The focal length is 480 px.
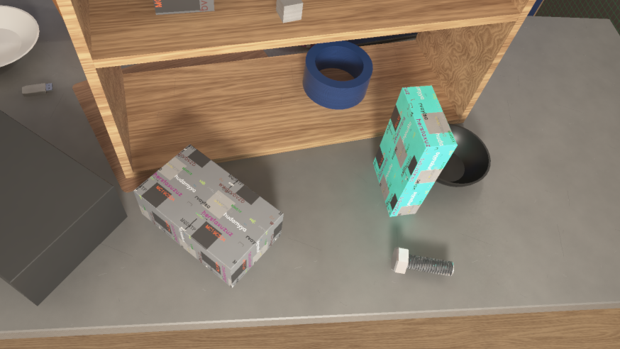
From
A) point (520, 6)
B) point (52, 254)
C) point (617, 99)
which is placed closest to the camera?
point (52, 254)

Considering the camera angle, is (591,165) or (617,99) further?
(617,99)

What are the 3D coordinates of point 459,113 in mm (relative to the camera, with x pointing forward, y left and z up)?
(769, -239, 98)

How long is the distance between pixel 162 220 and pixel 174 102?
0.217 m

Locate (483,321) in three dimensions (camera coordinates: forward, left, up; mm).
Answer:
(1381, -499, -424)

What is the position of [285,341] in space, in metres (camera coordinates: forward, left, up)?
(1.290, 0.066, -0.450)

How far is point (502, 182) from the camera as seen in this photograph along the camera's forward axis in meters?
0.726

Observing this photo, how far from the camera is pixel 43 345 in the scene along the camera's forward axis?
48.00 inches

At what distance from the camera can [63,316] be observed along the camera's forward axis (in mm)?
552

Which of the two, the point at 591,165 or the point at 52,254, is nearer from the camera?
the point at 52,254

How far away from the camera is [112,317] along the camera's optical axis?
55.8 centimetres

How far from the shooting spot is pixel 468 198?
0.703m

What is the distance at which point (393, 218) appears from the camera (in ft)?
2.204

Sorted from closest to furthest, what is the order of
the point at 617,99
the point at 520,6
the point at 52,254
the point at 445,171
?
1. the point at 52,254
2. the point at 520,6
3. the point at 445,171
4. the point at 617,99

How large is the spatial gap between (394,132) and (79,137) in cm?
44.7

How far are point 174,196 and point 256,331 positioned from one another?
32.12 inches

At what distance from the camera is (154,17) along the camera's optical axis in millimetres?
523

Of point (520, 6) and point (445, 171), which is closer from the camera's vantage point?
point (520, 6)

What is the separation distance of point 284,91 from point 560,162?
45.2cm

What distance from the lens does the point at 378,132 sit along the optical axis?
737 mm

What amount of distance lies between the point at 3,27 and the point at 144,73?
0.256 m

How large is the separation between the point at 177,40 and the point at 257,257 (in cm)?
27.7

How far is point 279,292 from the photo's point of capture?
1.954 ft
